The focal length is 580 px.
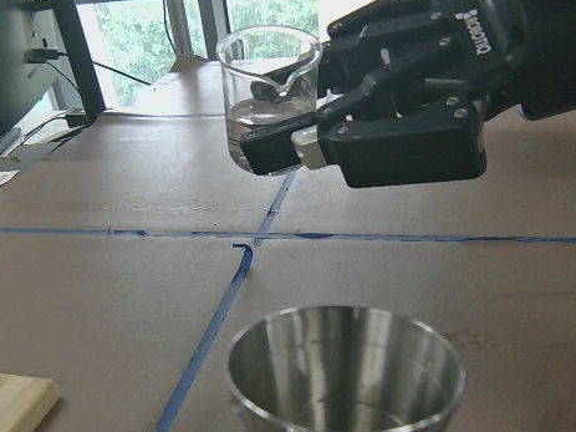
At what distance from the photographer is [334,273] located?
0.52 m

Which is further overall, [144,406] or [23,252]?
[23,252]

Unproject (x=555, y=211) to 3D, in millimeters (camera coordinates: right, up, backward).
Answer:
(266, 5, -576)

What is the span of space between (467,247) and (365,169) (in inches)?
13.68

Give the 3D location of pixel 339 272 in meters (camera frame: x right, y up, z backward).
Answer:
(0.046, -0.051, -0.520)

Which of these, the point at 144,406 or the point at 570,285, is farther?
the point at 570,285

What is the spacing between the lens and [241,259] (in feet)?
1.83

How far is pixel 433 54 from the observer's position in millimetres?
227

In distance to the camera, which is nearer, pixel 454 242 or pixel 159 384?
pixel 159 384

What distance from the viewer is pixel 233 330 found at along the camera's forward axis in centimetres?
46.1

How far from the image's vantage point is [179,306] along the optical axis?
498mm

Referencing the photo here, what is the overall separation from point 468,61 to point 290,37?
7.3 centimetres

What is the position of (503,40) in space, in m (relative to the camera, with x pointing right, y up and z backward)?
(0.081, 0.066, -0.221)

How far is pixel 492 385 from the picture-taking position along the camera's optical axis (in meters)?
0.38

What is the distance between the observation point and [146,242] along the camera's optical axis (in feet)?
2.00

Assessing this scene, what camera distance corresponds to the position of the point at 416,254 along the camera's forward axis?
0.53 metres

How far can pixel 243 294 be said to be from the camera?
506mm

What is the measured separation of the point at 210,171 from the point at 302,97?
21.12 inches

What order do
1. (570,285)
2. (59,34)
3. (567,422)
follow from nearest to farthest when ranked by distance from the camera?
(567,422) → (570,285) → (59,34)

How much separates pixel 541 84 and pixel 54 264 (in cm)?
50.7

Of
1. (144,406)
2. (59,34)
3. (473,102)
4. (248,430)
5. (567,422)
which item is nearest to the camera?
(248,430)

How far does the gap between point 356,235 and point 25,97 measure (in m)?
0.70

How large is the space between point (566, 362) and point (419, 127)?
26.7cm
